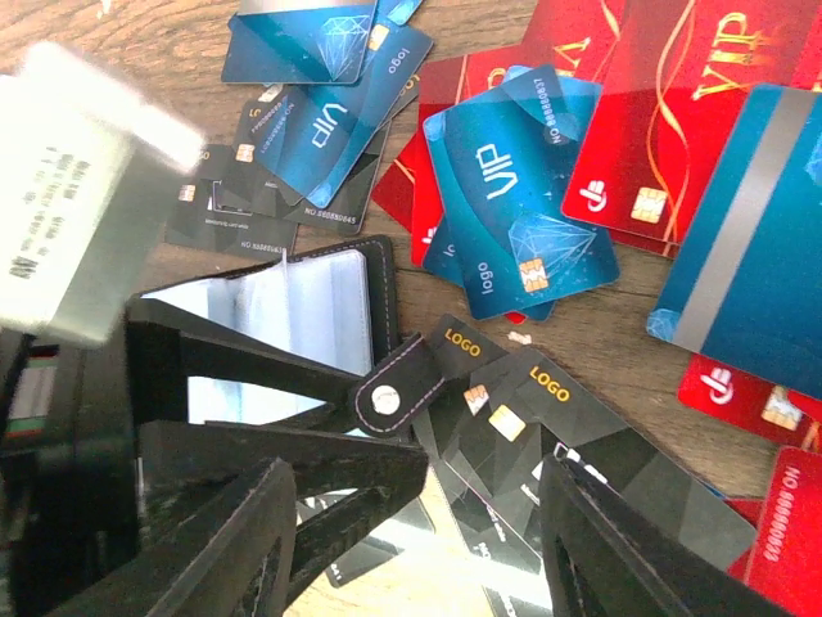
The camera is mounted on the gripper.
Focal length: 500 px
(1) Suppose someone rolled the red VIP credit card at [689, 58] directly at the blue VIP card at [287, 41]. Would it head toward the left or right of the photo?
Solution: left
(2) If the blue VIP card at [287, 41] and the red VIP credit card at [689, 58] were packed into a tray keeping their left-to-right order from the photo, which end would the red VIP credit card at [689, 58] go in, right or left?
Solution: right
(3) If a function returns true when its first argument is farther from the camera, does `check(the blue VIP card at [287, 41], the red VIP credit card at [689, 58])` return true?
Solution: yes
